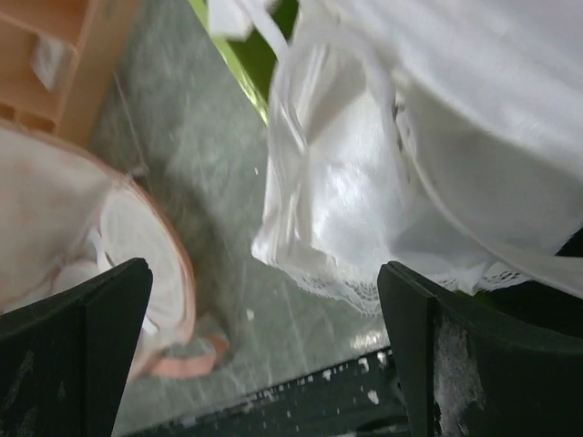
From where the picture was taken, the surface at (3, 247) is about 431 mm away.
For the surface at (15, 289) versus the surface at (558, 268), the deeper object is the surface at (15, 289).
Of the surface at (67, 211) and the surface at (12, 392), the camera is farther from the surface at (67, 211).
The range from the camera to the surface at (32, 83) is 368 mm.
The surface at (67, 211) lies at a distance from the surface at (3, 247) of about 89 mm.
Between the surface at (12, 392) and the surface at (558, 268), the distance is 154 mm.
